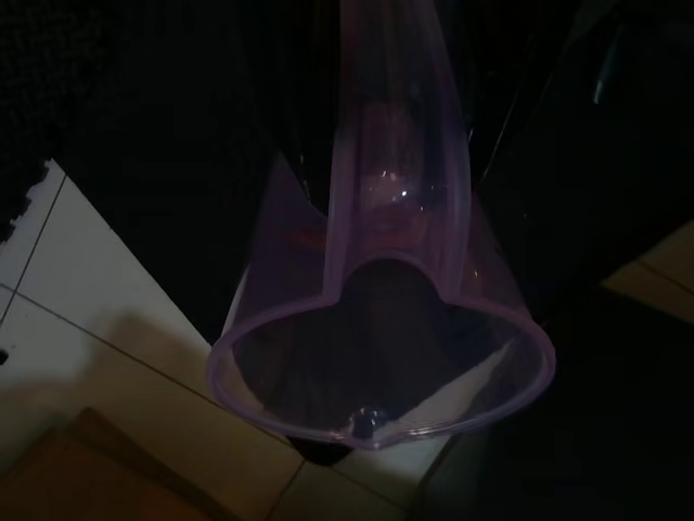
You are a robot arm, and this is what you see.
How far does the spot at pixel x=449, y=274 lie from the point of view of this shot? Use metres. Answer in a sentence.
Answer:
The camera is 0.081m from the spot at pixel x=449, y=274.
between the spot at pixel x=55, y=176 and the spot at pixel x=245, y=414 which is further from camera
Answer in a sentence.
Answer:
That's the spot at pixel x=55, y=176.
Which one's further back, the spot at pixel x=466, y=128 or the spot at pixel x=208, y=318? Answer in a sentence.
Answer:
The spot at pixel x=208, y=318 is the farther one.
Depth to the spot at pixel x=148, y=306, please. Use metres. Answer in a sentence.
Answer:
The depth is 0.708m.
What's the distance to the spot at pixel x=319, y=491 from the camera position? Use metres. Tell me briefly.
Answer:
0.791m, roughly.
